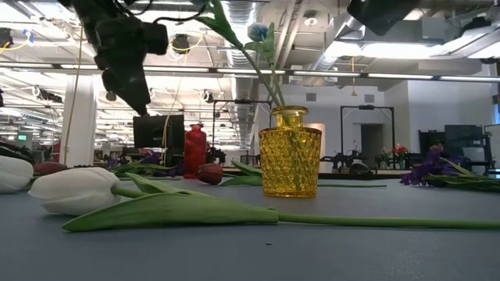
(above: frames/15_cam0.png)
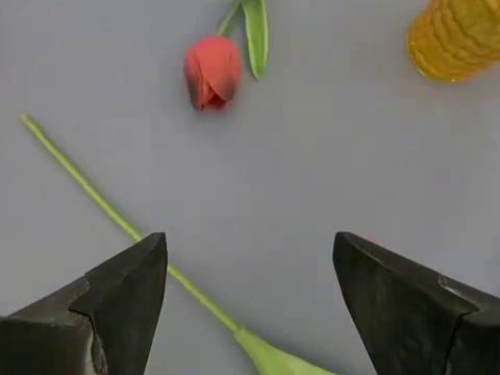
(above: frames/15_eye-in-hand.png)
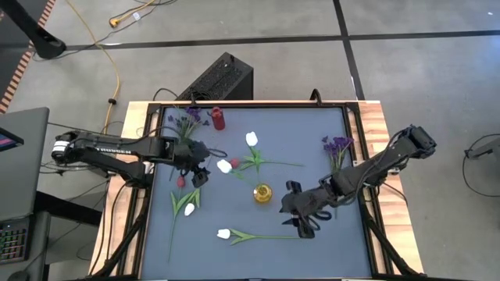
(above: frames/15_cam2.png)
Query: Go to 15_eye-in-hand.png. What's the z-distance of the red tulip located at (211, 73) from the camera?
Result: around 20.9 centimetres
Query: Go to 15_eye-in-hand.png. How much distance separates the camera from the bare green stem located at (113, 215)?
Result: around 21.4 centimetres
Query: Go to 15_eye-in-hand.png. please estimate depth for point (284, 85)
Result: around 25.3 centimetres
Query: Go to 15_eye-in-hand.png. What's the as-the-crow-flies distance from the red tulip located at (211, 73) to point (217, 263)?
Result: around 12.3 centimetres
